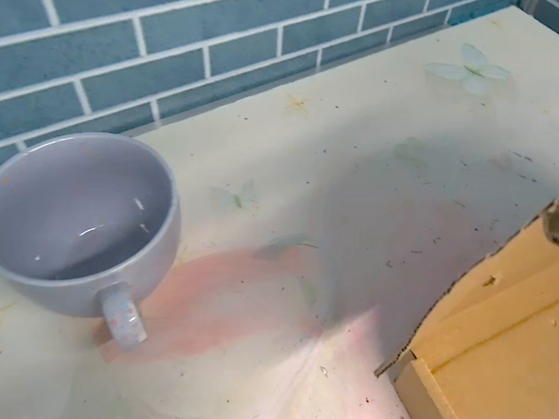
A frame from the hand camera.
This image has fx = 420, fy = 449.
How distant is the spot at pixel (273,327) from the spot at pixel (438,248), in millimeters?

approximately 166 millimeters

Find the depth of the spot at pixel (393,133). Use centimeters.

approximately 46.4 centimeters

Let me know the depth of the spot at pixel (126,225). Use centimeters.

approximately 35.3 centimeters

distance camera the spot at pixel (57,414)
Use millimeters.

approximately 282 millimeters

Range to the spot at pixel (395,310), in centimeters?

approximately 32.9 centimeters

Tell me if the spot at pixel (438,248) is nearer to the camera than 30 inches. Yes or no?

yes

